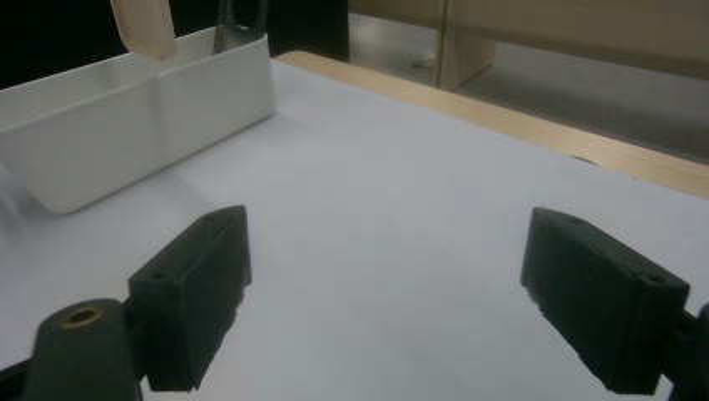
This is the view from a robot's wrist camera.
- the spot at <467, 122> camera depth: 16.8 inches
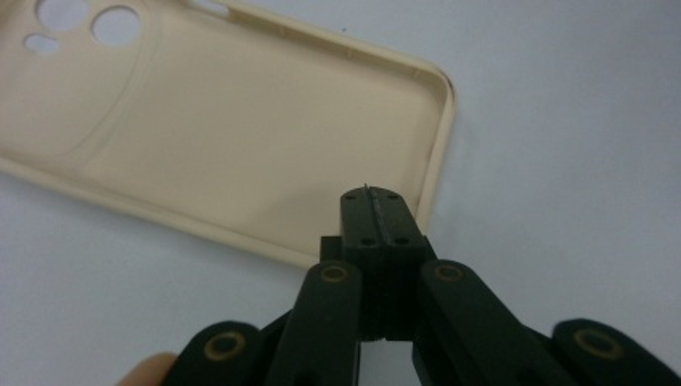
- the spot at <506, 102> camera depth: 5.4 inches
